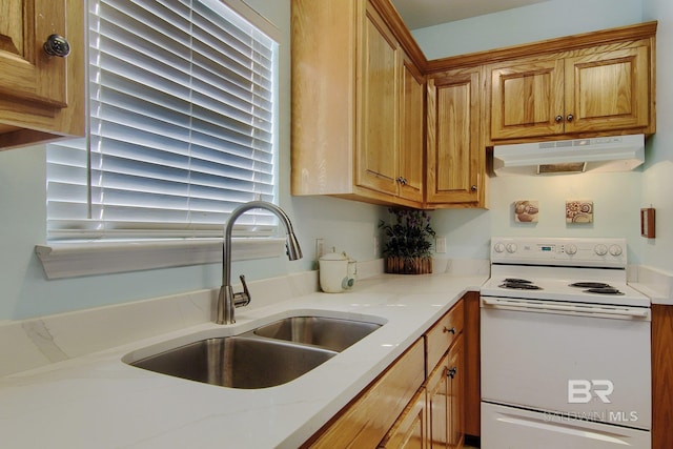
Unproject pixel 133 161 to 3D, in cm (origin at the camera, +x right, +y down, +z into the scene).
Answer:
(-57, -18, 109)

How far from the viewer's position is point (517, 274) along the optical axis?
8.51ft

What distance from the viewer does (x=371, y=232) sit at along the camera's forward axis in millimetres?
2621

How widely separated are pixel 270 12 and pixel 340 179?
750mm

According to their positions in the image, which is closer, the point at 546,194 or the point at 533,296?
the point at 533,296

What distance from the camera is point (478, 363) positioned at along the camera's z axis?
2.16 m

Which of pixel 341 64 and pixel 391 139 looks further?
pixel 391 139

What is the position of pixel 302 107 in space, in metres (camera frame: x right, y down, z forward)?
(-0.15, -0.51, 1.72)

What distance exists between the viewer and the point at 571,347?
1.96 m

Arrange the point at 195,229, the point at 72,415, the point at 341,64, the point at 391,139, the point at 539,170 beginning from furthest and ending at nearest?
1. the point at 539,170
2. the point at 391,139
3. the point at 341,64
4. the point at 195,229
5. the point at 72,415

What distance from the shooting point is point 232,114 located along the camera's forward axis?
4.75ft

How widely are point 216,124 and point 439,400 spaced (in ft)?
4.40

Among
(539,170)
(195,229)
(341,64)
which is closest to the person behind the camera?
(195,229)

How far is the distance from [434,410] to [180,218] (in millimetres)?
1150

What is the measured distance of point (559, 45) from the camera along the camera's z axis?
2.30m

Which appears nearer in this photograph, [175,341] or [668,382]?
[175,341]

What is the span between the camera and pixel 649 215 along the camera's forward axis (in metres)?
2.14

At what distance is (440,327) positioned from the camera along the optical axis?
1562 millimetres

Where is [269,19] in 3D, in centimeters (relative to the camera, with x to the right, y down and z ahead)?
(-28, -84, 162)

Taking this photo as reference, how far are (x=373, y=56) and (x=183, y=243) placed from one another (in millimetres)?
1204

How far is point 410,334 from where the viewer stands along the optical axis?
3.73 feet

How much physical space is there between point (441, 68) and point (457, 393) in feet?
6.48

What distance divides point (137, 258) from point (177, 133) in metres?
0.42
